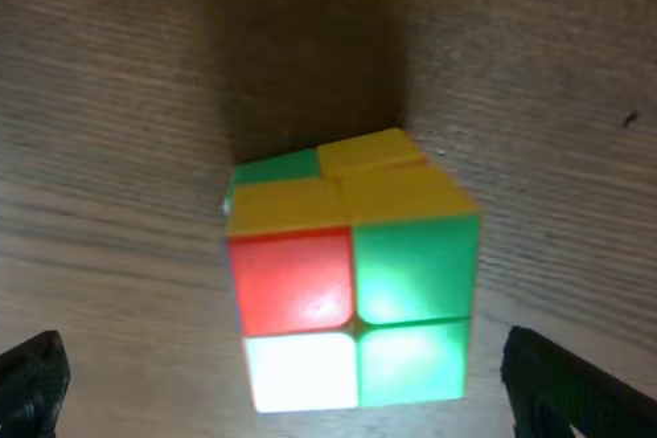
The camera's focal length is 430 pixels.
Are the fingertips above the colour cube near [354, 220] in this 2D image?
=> No
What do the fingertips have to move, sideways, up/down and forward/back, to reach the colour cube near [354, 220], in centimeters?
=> Right by 1.6 centimeters, then up by 3.2 centimeters, then forward by 0.3 centimeters
